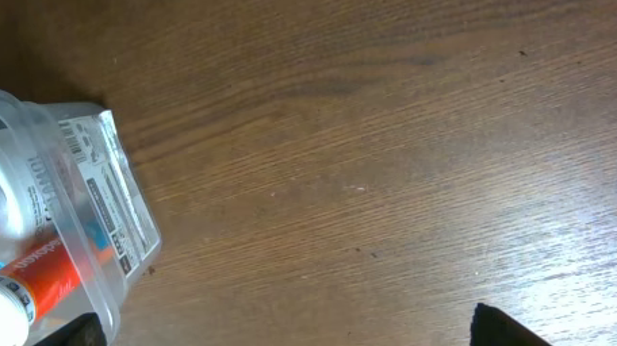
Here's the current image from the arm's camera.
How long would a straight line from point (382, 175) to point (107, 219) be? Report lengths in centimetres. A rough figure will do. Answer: 16
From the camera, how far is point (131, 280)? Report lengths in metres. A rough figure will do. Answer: 0.23
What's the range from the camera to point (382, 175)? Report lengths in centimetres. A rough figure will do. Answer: 28
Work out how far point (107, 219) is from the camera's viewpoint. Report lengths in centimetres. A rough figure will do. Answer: 23
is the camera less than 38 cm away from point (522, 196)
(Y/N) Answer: Y.
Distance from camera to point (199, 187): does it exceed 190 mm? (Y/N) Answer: Y.
